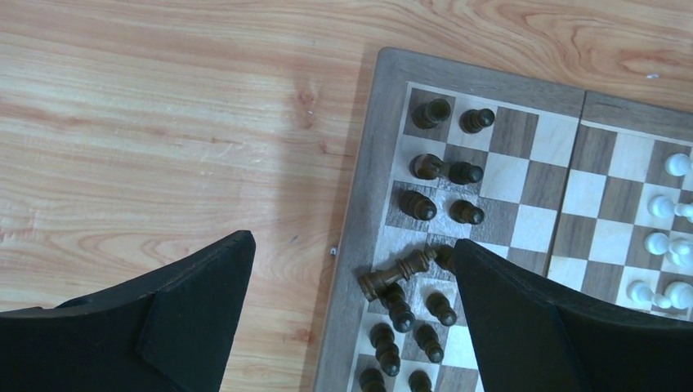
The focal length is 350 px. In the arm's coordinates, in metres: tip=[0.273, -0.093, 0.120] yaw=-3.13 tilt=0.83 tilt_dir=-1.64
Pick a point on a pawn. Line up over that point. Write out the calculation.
Pawn: pixel (426, 336)
Spot straight below the gripper: (340, 219)
Offset right in the image ≈ 0.058 m
Offset up in the image ≈ -0.076 m
Image right, in the arm's axes = (cos(yaw), sin(yaw)) = (cos(-3.13), sin(-3.13)) = (-1.000, -0.012)
Image up, in the arm's axes = (-sin(yaw), cos(yaw)) = (0.012, -1.000)
Move = offset right × image right + offset up × image up = 0.058 × (-1.000, -0.012) + (-0.076) × (0.012, -1.000) = (-0.059, 0.075) m
Goal = tip + move = (0.273, -0.093) + (-0.059, 0.075) = (0.214, -0.018) m
Length of the move = √((-0.059)² + 0.075²) = 0.095 m
Lined up to begin with (within 0.02 m)? 0.095 ≥ 0.02, so no
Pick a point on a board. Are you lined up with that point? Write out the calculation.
Board: pixel (556, 179)
Spot straight below the gripper: (340, 219)
Offset right in the image ≈ 0.147 m
Offset up in the image ≈ 0.030 m
Image right, in the arm's axes = (cos(yaw), sin(yaw)) = (cos(-3.13), sin(-3.13)) = (-1.000, -0.012)
Image up, in the arm's axes = (-sin(yaw), cos(yaw)) = (0.012, -1.000)
Move = offset right × image right + offset up × image up = 0.147 × (-1.000, -0.012) + 0.030 × (0.012, -1.000) = (-0.147, -0.032) m
Goal = tip + move = (0.273, -0.093) + (-0.147, -0.032) = (0.126, -0.125) m
Length of the move = √((-0.147)² + (-0.032)²) = 0.150 m
Lined up (within 0.02 m)? 0.150 ≥ 0.02, so no
